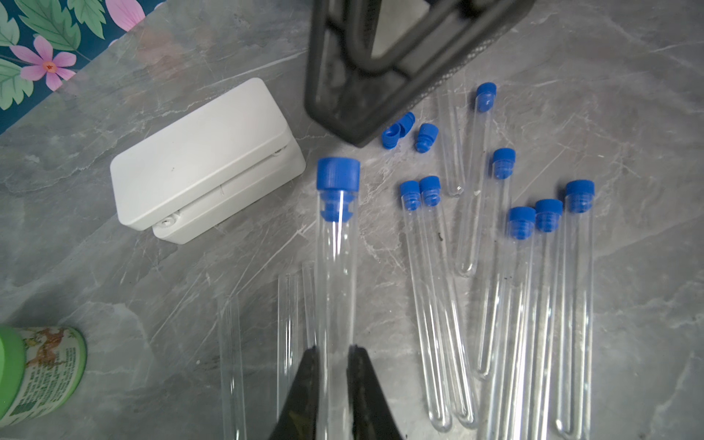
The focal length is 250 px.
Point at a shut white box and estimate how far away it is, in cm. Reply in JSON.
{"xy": [202, 152], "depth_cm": 18.7}
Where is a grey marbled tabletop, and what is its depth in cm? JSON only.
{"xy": [114, 266], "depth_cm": 23.1}
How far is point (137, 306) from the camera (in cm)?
21.6
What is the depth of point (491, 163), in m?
0.21
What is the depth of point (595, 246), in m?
0.18
